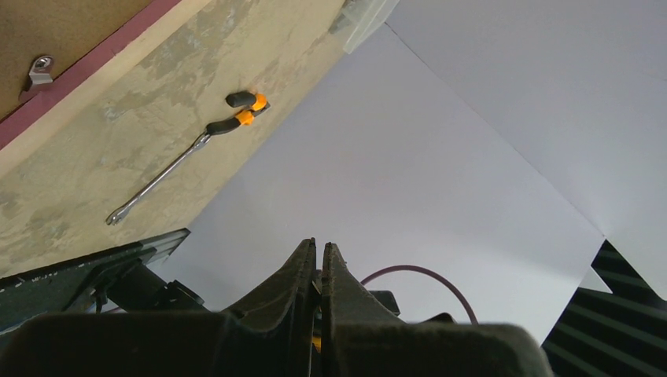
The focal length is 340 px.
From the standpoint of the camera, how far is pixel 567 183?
0.899 meters

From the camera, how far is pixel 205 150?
42.3 centimetres

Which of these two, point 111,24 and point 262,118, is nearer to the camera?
point 111,24

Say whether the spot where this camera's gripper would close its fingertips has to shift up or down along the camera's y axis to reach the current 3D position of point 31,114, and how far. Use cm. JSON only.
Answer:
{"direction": "up", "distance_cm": 5.4}

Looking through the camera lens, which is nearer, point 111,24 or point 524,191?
point 111,24

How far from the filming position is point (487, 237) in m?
0.919

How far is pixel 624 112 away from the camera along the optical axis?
62.5cm

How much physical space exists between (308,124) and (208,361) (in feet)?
2.759

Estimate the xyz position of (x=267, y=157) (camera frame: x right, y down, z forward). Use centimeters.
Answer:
(-17.4, -8.3, 82.9)

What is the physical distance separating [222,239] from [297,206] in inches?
7.68

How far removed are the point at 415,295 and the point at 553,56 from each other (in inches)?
24.15

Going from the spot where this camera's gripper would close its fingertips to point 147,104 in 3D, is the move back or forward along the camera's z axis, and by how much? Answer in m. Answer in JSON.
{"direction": "forward", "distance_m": 0.079}

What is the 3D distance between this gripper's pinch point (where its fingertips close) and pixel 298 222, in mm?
695

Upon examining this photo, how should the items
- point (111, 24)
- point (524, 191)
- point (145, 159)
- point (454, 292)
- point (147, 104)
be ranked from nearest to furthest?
point (111, 24), point (147, 104), point (145, 159), point (454, 292), point (524, 191)

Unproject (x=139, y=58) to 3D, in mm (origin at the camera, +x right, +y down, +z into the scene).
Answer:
(-90, -60, 151)

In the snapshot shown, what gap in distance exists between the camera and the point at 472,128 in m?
0.930

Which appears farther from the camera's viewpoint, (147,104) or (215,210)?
(215,210)

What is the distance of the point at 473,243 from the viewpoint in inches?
35.85

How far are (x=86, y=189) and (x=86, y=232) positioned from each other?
0.081m

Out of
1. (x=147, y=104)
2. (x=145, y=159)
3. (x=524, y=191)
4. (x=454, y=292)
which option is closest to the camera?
(x=147, y=104)

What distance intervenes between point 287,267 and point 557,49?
2.368 feet

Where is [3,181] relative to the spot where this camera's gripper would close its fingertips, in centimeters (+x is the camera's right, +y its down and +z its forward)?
(-15.8, -2.9, 1.7)

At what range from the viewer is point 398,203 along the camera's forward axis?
882mm

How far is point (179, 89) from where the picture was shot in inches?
9.85

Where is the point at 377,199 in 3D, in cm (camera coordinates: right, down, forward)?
(10.1, 2.0, 87.3)

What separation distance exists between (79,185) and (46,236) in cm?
5.2

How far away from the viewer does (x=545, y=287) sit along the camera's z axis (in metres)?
0.935
